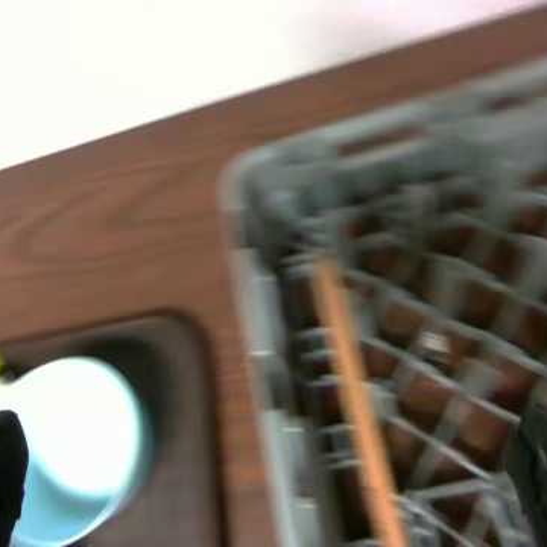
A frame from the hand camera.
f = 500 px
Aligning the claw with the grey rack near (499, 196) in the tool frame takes 17.0 cm right and 2.7 cm down.
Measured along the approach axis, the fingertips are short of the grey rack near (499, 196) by 27.4 cm.
